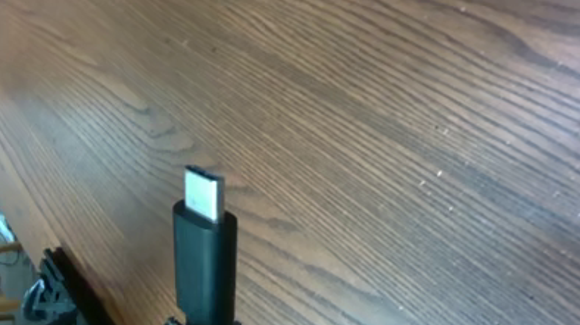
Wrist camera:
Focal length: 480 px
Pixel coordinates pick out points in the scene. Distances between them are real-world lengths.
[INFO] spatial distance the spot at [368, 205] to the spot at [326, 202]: 2.9 cm
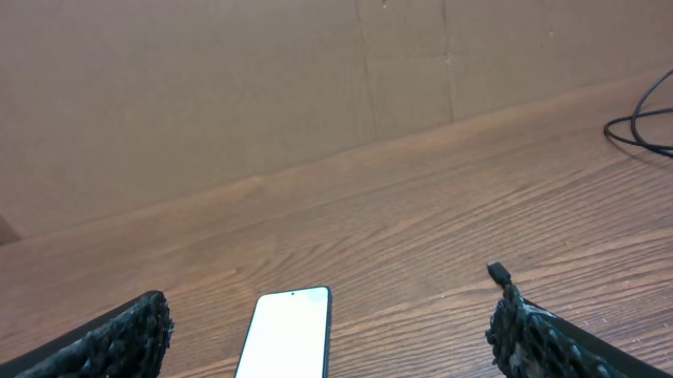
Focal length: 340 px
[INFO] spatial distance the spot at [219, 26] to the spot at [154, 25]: 9.0 cm
